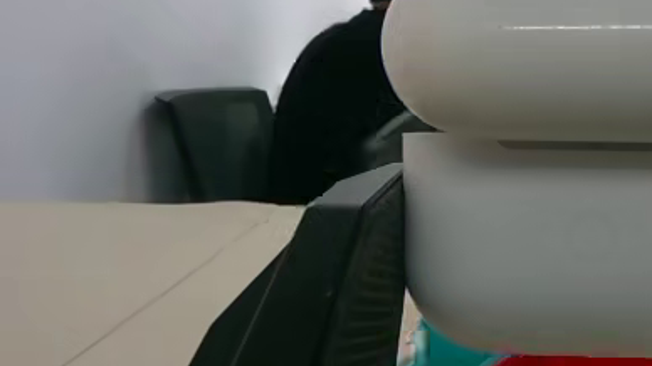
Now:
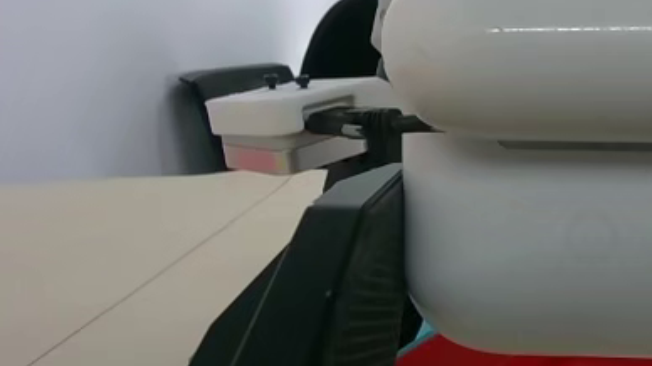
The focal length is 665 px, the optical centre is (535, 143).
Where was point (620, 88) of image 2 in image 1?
moved
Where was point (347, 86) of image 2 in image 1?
moved
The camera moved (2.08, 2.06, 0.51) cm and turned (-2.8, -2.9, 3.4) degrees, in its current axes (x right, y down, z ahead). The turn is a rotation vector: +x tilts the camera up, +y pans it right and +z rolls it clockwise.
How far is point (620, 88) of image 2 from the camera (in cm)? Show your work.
Same point in image 1: it moved, so can't triangulate
Depth by eye ≈ 7.7 cm
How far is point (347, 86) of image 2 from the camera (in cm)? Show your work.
Same point in image 1: it moved, so can't triangulate
Depth by eye ≈ 22.3 cm
